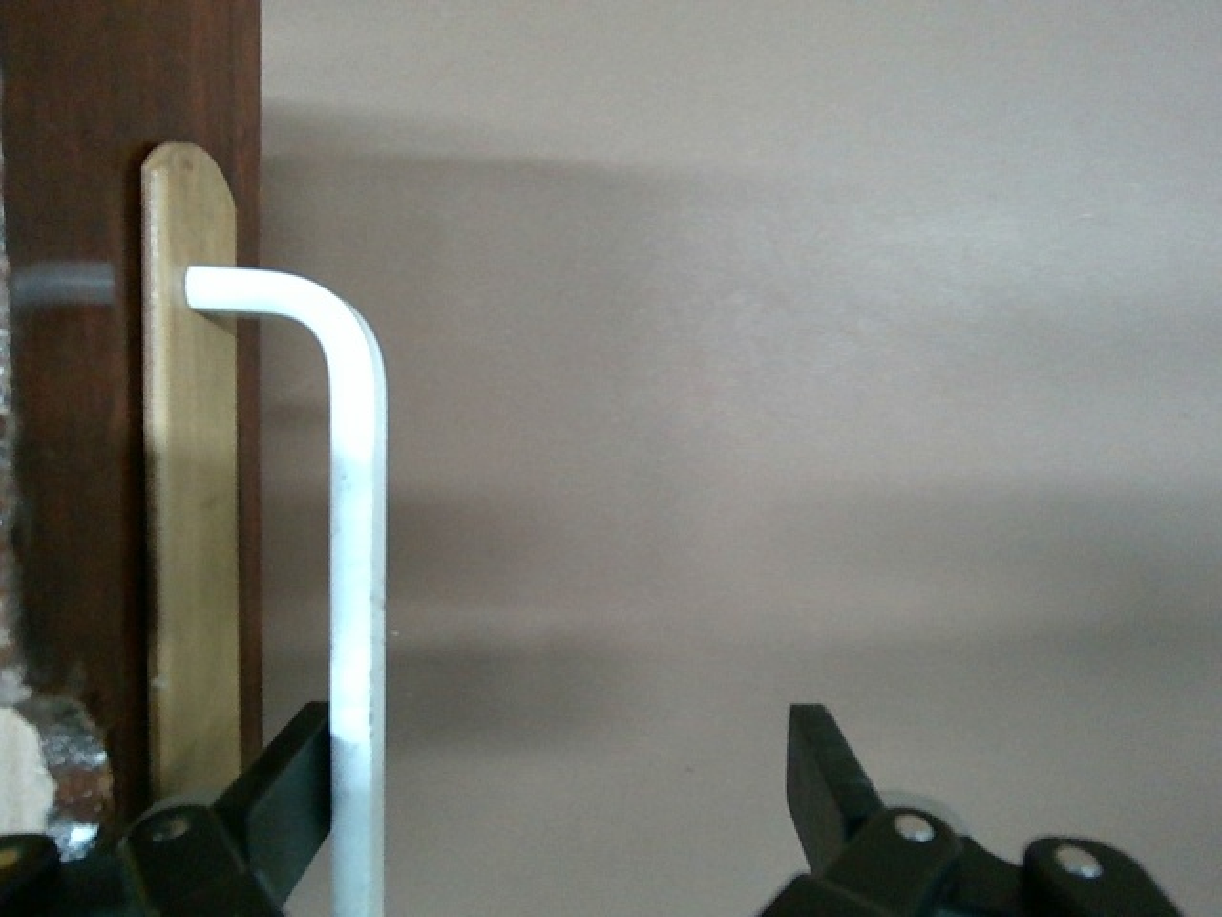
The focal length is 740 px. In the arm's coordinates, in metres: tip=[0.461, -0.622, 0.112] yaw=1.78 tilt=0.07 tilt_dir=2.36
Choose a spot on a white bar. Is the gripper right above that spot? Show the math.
White bar: pixel (358, 575)
Going straight down, the gripper lands at: (573, 611)
Gap right in the picture: about -0.035 m
Gap up in the picture: about 0.046 m
Picture right, in the arm's axes = (cos(yaw), sin(yaw)) = (cos(1.78), sin(1.78)) = (-0.208, 0.978)
Picture up, in the arm's axes = (-sin(yaw), cos(yaw)) = (-0.978, -0.208)
Move = gap right * picture right + gap up * picture up = -0.035 * (-0.208, 0.978) + 0.046 * (-0.978, -0.208) = (-0.038, -0.044) m
Goal = tip + move = (0.461, -0.622) + (-0.038, -0.044) = (0.423, -0.666) m
Distance to move = sqrt((-0.038)^2 + (-0.044)^2) = 0.058 m
Lined up (within 0.02 m)? 0.058 >= 0.02, so no
